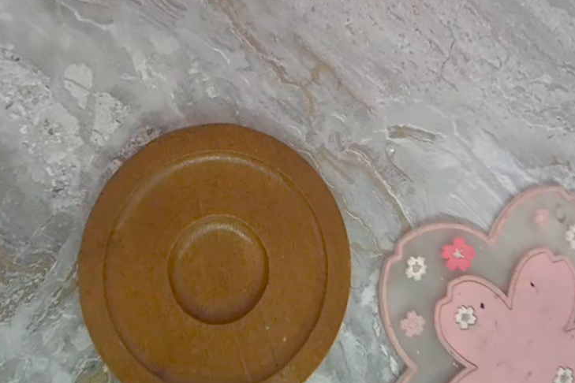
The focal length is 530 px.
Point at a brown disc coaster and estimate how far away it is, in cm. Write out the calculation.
Location: (213, 255)
Edges: (78, 271), (349, 271)
Span in the image = 349 - 78 = 271 px
Actual span ≈ 10.8 cm
Depth = focal length × actual span / span in the image = 530 × 10.8 / 271 = 21.1 cm
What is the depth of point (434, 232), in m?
0.24
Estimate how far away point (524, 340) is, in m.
0.25
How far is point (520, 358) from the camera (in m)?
0.24
